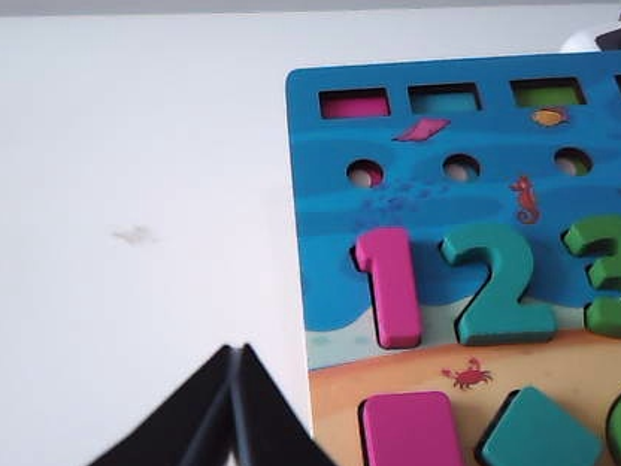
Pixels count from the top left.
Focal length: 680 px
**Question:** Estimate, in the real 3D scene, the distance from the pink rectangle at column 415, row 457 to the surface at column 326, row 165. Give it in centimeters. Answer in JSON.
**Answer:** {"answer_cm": 10.2}

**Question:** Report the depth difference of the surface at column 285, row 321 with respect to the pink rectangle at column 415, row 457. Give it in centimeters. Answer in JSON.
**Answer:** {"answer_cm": 7.8}

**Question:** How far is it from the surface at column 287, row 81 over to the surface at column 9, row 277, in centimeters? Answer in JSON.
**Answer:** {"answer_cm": 13.3}

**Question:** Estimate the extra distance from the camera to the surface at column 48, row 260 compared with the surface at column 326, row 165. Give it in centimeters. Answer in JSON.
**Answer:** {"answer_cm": 4.1}

